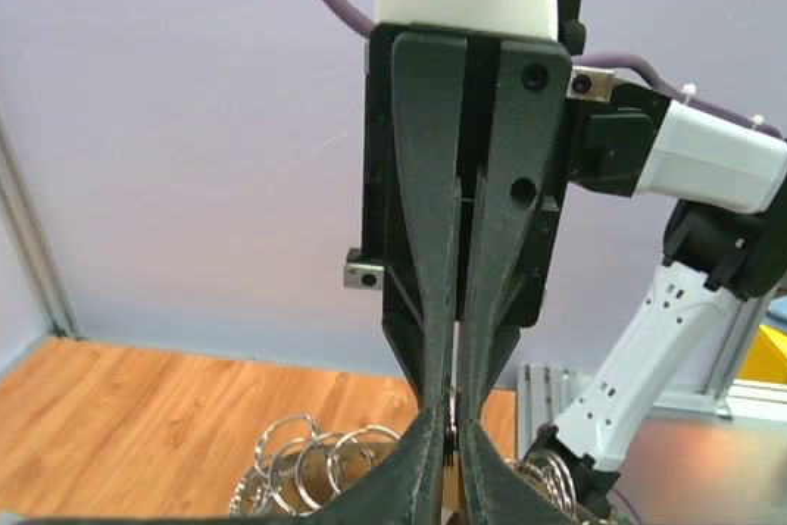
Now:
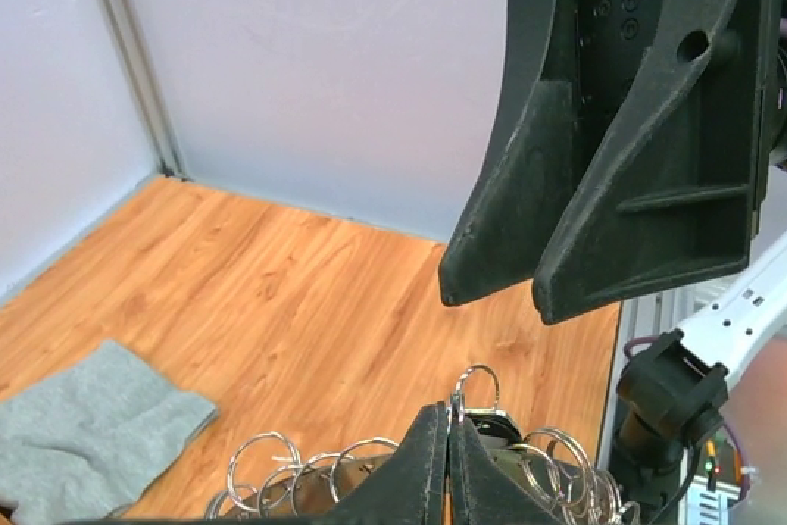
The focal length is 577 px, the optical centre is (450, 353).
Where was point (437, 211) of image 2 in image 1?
[337, 343]
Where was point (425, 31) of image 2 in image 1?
[310, 191]
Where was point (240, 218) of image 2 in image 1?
[141, 370]
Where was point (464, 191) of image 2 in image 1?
[360, 323]
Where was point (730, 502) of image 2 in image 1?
out of view
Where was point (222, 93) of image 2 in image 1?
[118, 255]
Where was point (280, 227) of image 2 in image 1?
[183, 374]
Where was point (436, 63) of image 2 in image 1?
[322, 216]
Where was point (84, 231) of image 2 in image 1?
out of view
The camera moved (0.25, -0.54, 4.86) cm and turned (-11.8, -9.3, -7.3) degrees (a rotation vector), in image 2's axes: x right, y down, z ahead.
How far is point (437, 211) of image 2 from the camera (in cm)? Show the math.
Same point in image 1: (337, 343)
Lens distortion: small
Corrected for the turn = (337, 343) rotated by (11.8, 9.3, 7.3) degrees = (440, 215)
Parallax in y = 215 - 211 = 4 px, too small to triangulate
Depth by eye: about 84.0 cm
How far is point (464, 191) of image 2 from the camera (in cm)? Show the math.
Same point in image 1: (360, 323)
Lens distortion: small
Corrected for the turn = (360, 323) rotated by (11.8, 9.3, 7.3) degrees = (465, 196)
Parallax in y = 196 - 191 = 5 px, too small to triangulate
Depth by eye: about 80.3 cm
